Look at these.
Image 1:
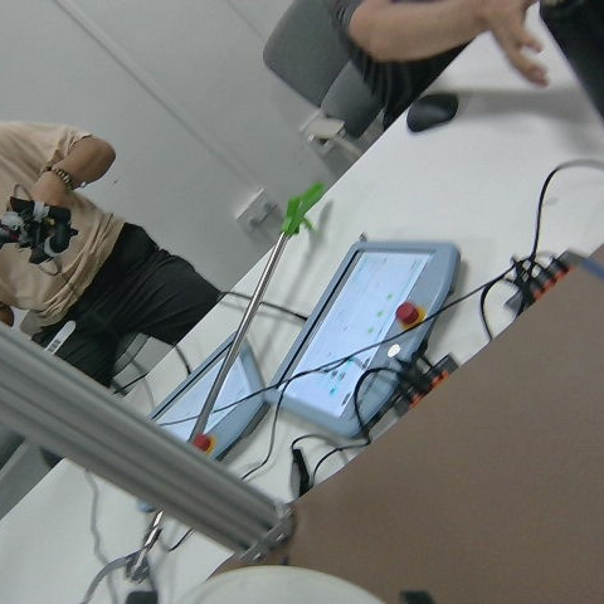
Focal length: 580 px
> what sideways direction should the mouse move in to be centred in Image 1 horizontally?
Left.
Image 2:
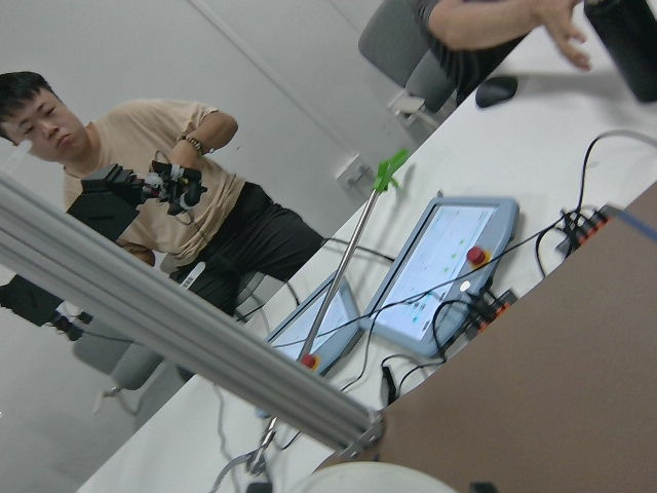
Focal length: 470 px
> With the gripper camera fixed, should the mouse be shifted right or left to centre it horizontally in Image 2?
Left.
